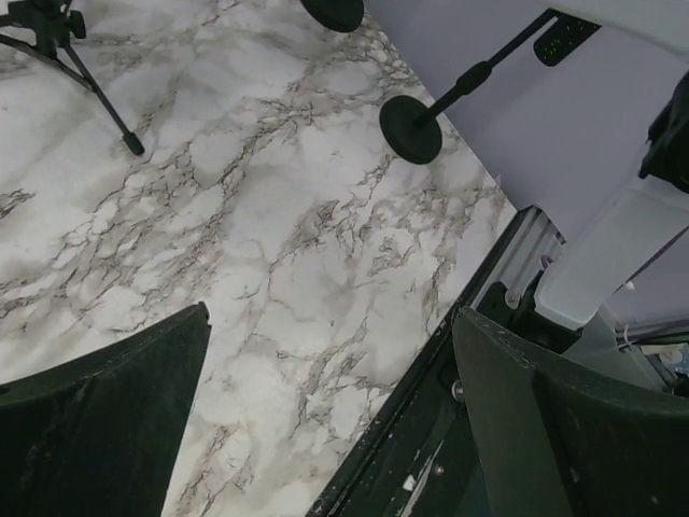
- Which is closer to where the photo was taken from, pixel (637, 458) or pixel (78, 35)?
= pixel (637, 458)
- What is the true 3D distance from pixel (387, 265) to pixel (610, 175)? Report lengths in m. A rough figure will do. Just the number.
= 0.40
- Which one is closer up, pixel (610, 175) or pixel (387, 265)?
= pixel (387, 265)
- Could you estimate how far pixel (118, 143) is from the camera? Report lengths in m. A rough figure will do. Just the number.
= 0.41
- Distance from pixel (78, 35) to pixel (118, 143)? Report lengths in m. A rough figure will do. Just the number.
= 0.09
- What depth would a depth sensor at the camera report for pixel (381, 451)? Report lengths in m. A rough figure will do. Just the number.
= 0.46
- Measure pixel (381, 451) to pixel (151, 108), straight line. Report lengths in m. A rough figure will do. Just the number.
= 0.44
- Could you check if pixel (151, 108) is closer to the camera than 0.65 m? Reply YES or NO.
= YES.
